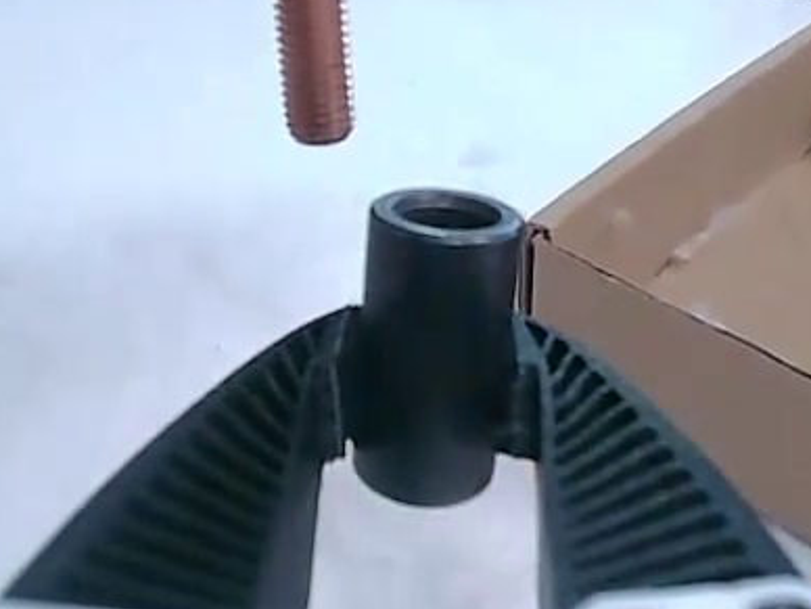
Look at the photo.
the black sleeve at (439, 335), width Answer: Approximately 22 millimetres.
